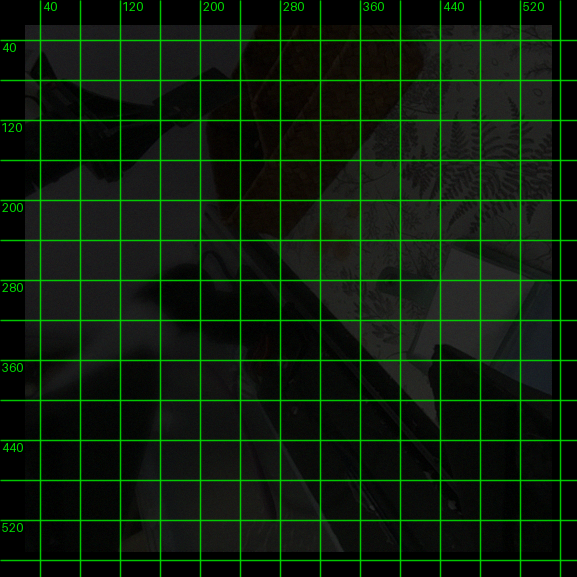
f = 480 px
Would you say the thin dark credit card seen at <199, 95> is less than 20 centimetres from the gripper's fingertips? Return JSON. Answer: {"estimate": false}
